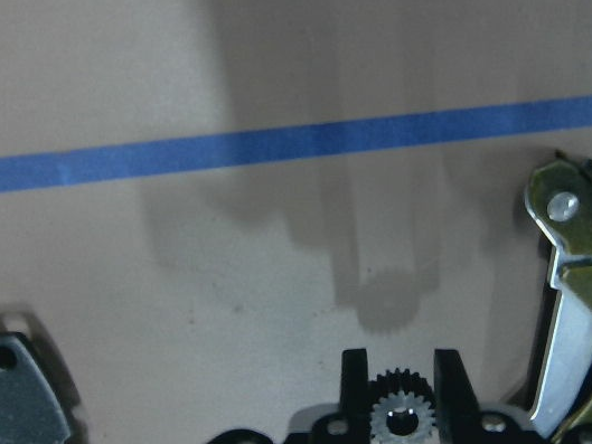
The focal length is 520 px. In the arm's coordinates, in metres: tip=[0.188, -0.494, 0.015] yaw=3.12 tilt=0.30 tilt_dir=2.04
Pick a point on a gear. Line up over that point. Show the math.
Gear: pixel (403, 419)
Where the gripper would land: (400, 381)
Error right in the image ≈ -0.002 m
Error up in the image ≈ -0.002 m
Image right, in the arm's axes = (cos(yaw), sin(yaw)) = (cos(3.12), sin(3.12)) = (-1.000, 0.022)
Image up, in the arm's axes = (-sin(yaw), cos(yaw)) = (-0.022, -1.000)
Move = error right * image right + error up * image up = -0.002 * (-1.000, 0.022) + (-0.002) * (-0.022, -1.000) = (0.002, 0.002) m
Goal = tip + move = (0.188, -0.494) + (0.002, 0.002) = (0.190, -0.492) m
Distance to move = sqrt(0.002^2 + 0.002^2) = 0.003 m
Lined up to begin with (within 0.02 m)? 0.003 < 0.02, so yes
